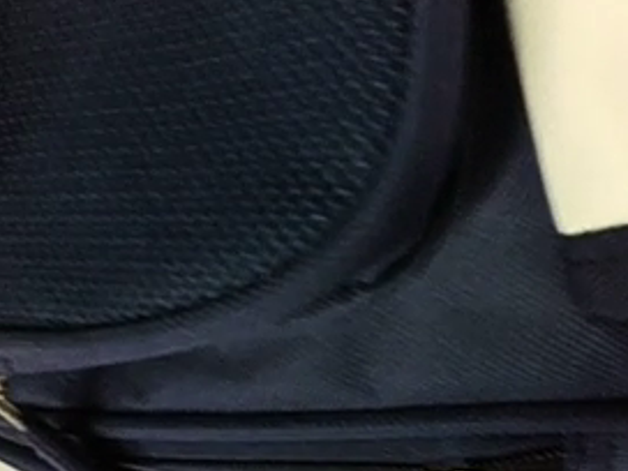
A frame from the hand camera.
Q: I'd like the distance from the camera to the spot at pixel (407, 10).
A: From where the picture was taken, the spot at pixel (407, 10) is about 0.095m away.
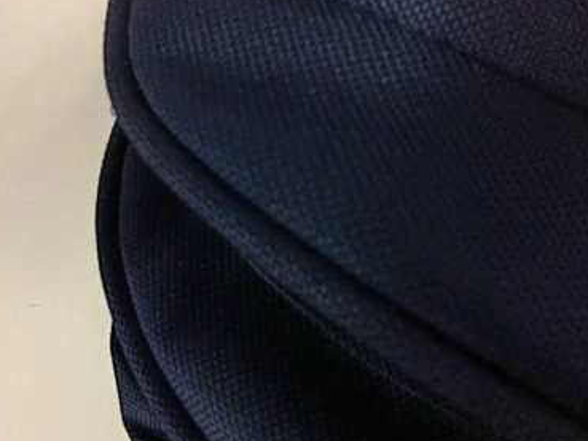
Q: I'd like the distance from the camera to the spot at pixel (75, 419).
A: From where the picture was taken, the spot at pixel (75, 419) is about 0.230m away.
